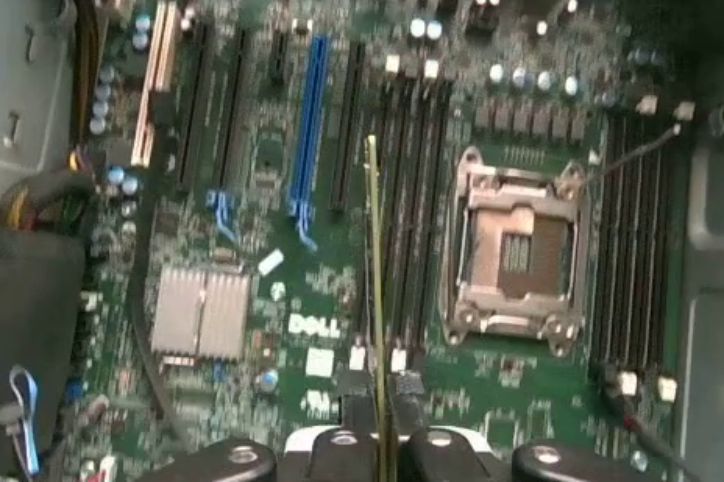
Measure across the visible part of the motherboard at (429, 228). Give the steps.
True span ≈ 30.7 cm
Opposite edges: (99, 217), (681, 237)
Apparent span = √((681 − 99)² + (237 − 217)²) = 582 px
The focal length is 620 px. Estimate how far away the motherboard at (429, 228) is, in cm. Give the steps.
Distance = focal length × true span ÷ apparent span = 620 × 30.7 ÷ 582 = 32.7 cm
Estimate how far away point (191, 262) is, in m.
0.32
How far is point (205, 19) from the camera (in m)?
0.33
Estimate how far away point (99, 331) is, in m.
0.31
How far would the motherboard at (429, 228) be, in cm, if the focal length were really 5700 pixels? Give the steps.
Distance = focal length × true span ÷ apparent span = 5700 × 30.7 ÷ 582 = 300.7 cm
